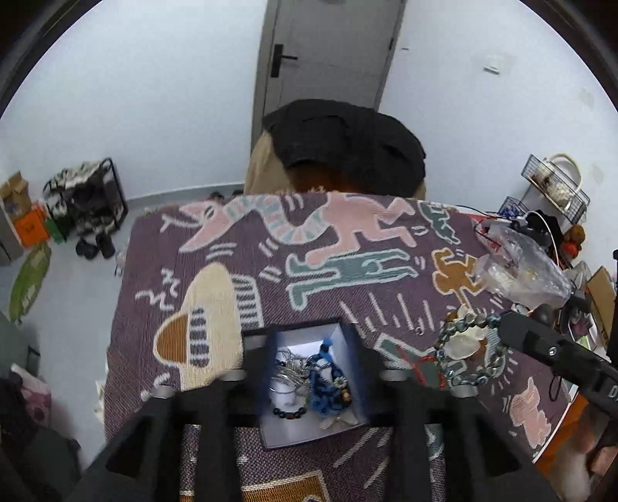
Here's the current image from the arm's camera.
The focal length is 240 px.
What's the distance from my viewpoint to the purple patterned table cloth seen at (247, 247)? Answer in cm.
36.0
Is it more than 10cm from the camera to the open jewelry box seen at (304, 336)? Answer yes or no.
Yes.
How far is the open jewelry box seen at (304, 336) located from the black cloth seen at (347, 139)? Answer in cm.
52.9
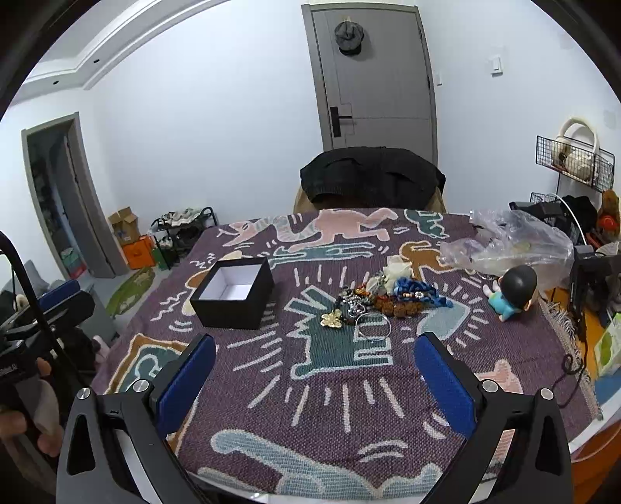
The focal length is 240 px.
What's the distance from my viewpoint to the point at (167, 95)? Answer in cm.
134.0
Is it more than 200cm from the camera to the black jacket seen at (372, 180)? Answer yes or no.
No.
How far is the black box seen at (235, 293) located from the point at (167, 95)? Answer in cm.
206.7
